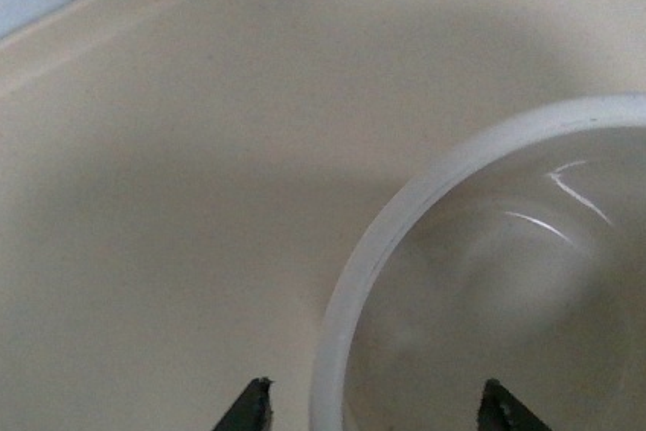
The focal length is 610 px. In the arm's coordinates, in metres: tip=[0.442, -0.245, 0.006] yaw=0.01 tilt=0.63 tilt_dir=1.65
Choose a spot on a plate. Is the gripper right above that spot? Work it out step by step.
Plate: pixel (96, 232)
Spot straight below the gripper: (360, 383)
Error right in the image ~ -0.074 m
Error up in the image ~ 0.035 m
Image right, in the arm's axes = (cos(yaw), sin(yaw)) = (cos(0.01), sin(0.01)) = (1.000, 0.010)
Image up, in the arm's axes = (-sin(yaw), cos(yaw)) = (-0.010, 1.000)
Move = error right * image right + error up * image up = -0.074 * (1.000, 0.010) + 0.035 * (-0.010, 1.000) = (-0.074, 0.034) m
Target = tip + move = (0.442, -0.245) + (-0.074, 0.034) = (0.368, -0.211) m
Length of the move = sqrt((-0.074)**2 + 0.034**2) = 0.081 m
Lined up (within 0.02 m)? 0.081 >= 0.02, so no
